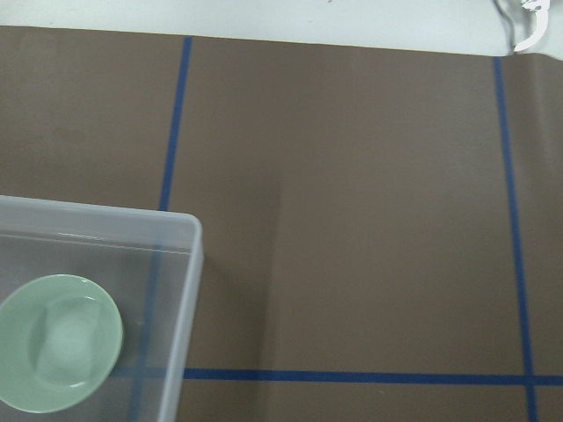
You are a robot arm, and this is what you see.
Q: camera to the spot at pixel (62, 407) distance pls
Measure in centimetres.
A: Roughly 36.8 cm from the viewpoint.
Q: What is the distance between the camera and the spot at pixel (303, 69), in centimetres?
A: Looks like 50.9 cm.
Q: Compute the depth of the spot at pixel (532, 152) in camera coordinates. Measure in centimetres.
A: 49.7 cm or so.
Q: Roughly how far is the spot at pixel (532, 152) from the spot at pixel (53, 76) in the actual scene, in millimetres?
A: Just about 584 mm.
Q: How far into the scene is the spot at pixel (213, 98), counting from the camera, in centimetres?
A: 49.0 cm or so.
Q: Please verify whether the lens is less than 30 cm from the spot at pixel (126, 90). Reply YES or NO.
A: NO
